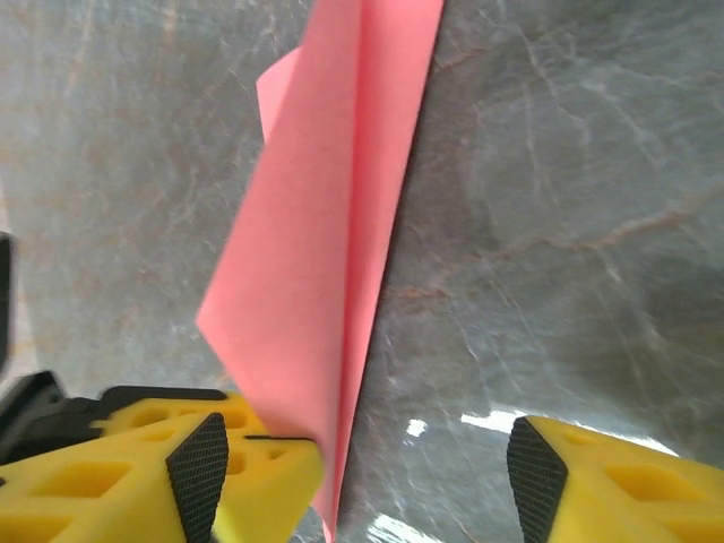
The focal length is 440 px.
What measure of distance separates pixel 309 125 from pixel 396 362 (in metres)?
0.079

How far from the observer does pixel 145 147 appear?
0.254m

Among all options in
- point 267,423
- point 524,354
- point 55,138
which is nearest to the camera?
point 524,354

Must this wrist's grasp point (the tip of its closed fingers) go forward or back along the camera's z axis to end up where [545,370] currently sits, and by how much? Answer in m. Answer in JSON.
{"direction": "forward", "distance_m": 0.018}

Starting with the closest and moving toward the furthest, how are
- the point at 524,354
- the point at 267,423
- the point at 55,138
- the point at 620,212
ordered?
the point at 620,212
the point at 524,354
the point at 267,423
the point at 55,138

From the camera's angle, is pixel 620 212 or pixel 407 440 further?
pixel 407 440

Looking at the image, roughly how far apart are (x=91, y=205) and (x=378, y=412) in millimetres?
301

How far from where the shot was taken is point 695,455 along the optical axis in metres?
0.092

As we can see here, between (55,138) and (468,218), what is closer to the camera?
(468,218)

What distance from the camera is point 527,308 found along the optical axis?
4.41 inches

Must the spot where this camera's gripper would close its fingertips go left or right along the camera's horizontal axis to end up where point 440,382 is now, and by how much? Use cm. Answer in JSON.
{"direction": "right", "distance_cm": 2.2}

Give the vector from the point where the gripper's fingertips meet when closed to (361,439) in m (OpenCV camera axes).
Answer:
(-0.002, 0.029, 0.071)

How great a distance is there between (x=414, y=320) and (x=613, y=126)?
0.245 ft

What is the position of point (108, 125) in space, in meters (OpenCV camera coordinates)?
(-0.170, -0.094, 0.289)

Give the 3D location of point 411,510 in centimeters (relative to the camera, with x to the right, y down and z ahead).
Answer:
(1.5, 8.4, 15.2)

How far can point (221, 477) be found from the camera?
0.092 metres

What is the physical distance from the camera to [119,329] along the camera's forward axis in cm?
33.8

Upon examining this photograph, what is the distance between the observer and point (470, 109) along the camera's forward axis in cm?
11.4

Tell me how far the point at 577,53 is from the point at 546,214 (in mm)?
35

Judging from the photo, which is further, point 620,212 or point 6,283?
point 6,283

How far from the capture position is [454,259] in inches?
4.91

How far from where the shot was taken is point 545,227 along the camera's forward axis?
0.106 metres

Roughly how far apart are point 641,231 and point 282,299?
0.093m

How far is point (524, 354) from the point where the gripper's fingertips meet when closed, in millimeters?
48

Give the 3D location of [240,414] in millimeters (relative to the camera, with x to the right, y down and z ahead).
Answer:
(-42, 49, 146)

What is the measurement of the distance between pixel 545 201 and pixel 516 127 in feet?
0.064

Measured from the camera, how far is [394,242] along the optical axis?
13.9 cm
